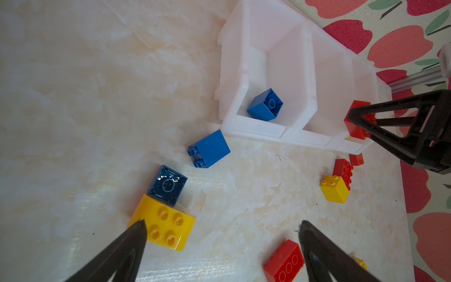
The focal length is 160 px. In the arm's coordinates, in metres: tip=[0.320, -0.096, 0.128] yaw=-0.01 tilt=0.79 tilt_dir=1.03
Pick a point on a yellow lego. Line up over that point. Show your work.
Yellow lego: at (169, 224)
Where the gripper would land: (177, 199)
Offset right in the image: about -0.015 m
Offset up in the image: about -0.017 m
Image right, in the arm's axes = (cos(yaw), sin(yaw)) = (cos(-0.01), sin(-0.01)) = (1.000, -0.010)
Image up, in the arm's axes = (-sin(yaw), cos(yaw)) = (0.010, 1.000)
Move = offset right * image right + offset up * image up = -0.015 * (1.000, -0.010) + (-0.017) * (0.010, 1.000) = (-0.015, -0.017) m
Goal = tip + move = (0.320, -0.096) + (-0.015, -0.017) = (0.305, -0.113) m
Distance to move = sqrt((-0.015)^2 + (-0.017)^2) = 0.023 m
Already lined up (within 0.02 m)? 0.023 >= 0.02, so no
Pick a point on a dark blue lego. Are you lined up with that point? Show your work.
Dark blue lego: at (168, 184)
Where the gripper would land: (177, 199)
Offset right in the image: about -0.015 m
Offset up in the image: about 0.018 m
Image right, in the arm's axes = (cos(yaw), sin(yaw)) = (cos(-0.01), sin(-0.01)) = (1.000, -0.010)
Image up, in the arm's axes = (-sin(yaw), cos(yaw)) = (0.010, 1.000)
Move = offset right * image right + offset up * image up = -0.015 * (1.000, -0.010) + 0.018 * (0.010, 1.000) = (-0.015, 0.018) m
Goal = tip + move = (0.320, -0.096) + (-0.015, 0.018) = (0.305, -0.078) m
Distance to move = sqrt((-0.015)^2 + 0.018^2) = 0.023 m
Lined up (within 0.02 m)? 0.023 >= 0.02, so no
